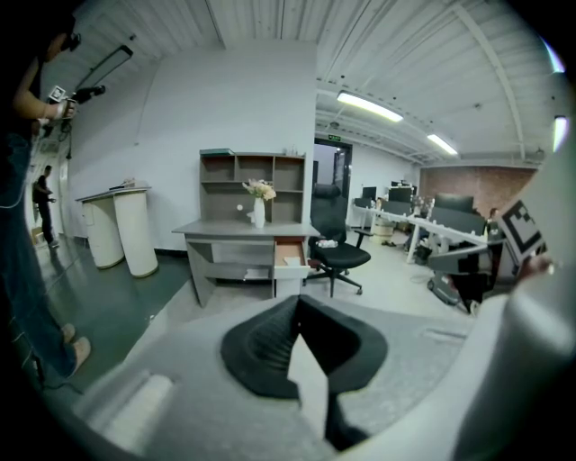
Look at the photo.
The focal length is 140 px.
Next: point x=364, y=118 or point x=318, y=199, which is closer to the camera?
Point x=318, y=199

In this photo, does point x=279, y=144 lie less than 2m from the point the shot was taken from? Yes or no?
Yes

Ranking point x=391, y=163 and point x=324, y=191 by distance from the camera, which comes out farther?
Point x=391, y=163

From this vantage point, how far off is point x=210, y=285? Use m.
About 1.14m

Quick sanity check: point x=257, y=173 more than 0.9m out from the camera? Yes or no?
Yes

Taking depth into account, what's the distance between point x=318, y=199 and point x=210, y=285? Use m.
About 1.48m

